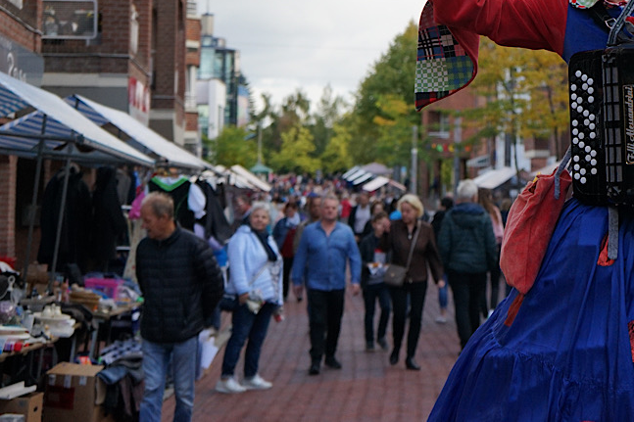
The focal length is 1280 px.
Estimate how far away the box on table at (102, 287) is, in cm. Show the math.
Endpoints: (84, 282), (119, 289)
True span ≈ 36.6 cm
Span in pixels = √((119 − 84)² + (289 − 282)²) = 36 px
Depth = focal length × true span ÷ span in pixels = 1280 × 36.6 ÷ 36 = 1301.3 cm
